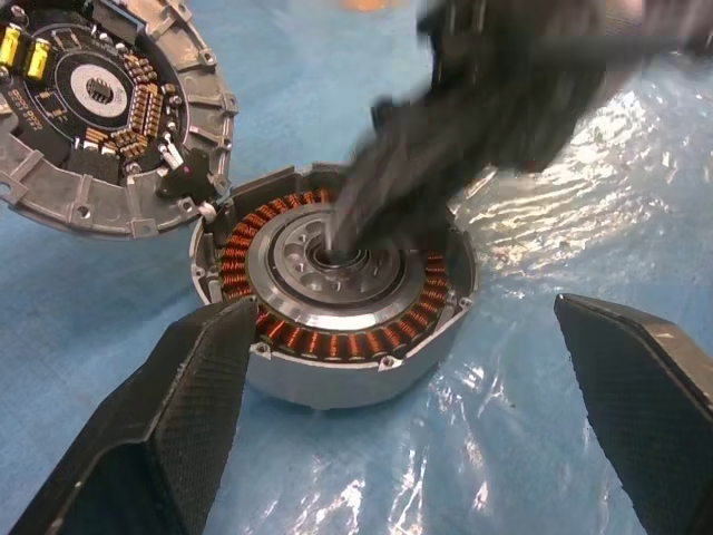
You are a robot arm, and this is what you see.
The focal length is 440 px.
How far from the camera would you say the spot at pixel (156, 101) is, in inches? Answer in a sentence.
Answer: From the lens, the spot at pixel (156, 101) is about 5.6 in away.
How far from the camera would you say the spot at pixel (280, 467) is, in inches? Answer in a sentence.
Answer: From the lens, the spot at pixel (280, 467) is about 4.8 in away.
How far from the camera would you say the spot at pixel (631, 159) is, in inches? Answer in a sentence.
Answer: From the lens, the spot at pixel (631, 159) is about 10.5 in away.
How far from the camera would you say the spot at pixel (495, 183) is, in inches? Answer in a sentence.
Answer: From the lens, the spot at pixel (495, 183) is about 9.2 in away.
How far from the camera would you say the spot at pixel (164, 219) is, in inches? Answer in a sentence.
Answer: From the lens, the spot at pixel (164, 219) is about 5.3 in away.
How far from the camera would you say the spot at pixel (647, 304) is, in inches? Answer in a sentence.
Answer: From the lens, the spot at pixel (647, 304) is about 7.3 in away.
